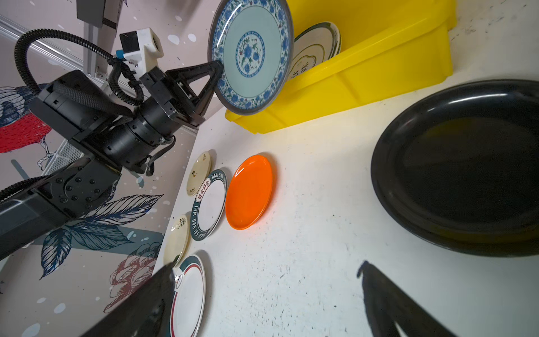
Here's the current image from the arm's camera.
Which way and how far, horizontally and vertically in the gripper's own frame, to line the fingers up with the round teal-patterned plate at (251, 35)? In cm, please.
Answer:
2.6 cm left; 12.3 cm up
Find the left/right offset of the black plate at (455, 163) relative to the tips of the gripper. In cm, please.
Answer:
18.3 cm right
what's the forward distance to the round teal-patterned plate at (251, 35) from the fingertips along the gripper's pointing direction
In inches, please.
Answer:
10.2 in
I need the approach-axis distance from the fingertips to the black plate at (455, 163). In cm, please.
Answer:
10.6 cm
